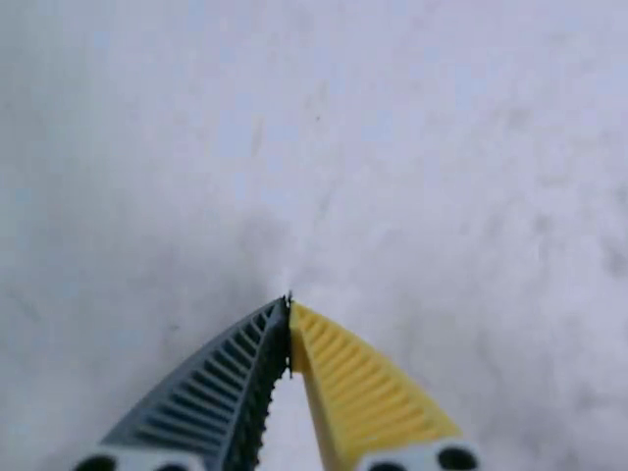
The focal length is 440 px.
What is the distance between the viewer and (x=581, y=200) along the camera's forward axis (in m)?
0.152

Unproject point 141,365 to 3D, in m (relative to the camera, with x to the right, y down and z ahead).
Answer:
(-0.054, 0.041, 0.141)

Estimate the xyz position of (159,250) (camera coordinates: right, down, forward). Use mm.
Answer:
(-50, 5, 145)

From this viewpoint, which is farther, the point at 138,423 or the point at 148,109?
the point at 148,109

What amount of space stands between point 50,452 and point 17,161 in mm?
94

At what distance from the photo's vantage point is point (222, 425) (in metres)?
0.084

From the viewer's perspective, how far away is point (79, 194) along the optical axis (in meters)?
0.146

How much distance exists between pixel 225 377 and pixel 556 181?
12.7 centimetres

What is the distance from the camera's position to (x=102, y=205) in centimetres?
14.6

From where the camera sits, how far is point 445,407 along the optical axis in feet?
0.469

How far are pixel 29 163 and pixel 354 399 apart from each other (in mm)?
130

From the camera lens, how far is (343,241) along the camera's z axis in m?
0.147

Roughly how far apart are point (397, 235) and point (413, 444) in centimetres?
7.9

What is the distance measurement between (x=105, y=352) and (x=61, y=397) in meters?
0.019

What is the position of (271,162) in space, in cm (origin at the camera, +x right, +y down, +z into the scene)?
(-1.4, -2.5, 15.0)

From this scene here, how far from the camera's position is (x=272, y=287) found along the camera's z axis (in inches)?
5.71

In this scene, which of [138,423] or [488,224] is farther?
[488,224]

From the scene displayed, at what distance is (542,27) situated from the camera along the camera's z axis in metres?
0.159

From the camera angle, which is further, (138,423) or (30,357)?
(30,357)

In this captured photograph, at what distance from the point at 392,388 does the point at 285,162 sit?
8.4cm

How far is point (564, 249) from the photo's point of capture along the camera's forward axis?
0.150m
